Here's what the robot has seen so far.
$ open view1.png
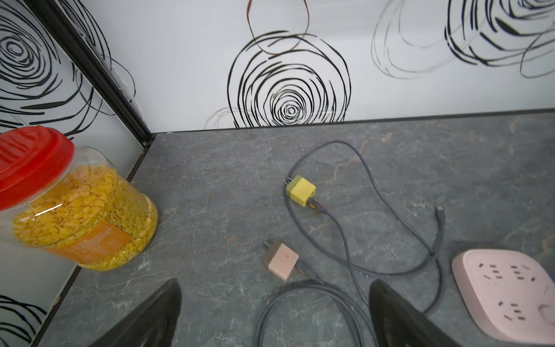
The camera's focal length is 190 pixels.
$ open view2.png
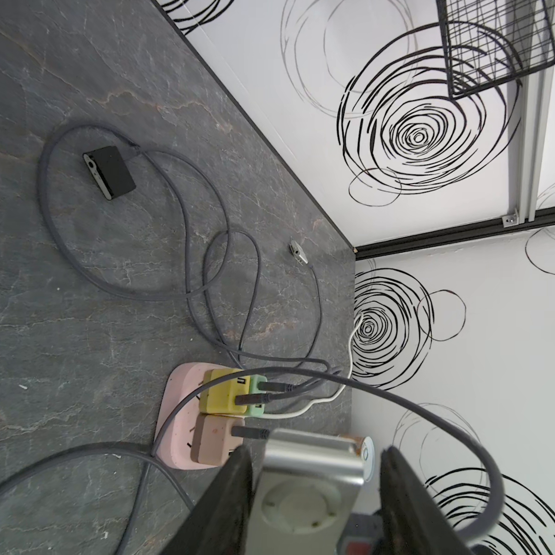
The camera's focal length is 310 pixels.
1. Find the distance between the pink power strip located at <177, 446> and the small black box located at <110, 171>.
252 millimeters
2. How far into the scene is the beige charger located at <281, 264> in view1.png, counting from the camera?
293 millimeters
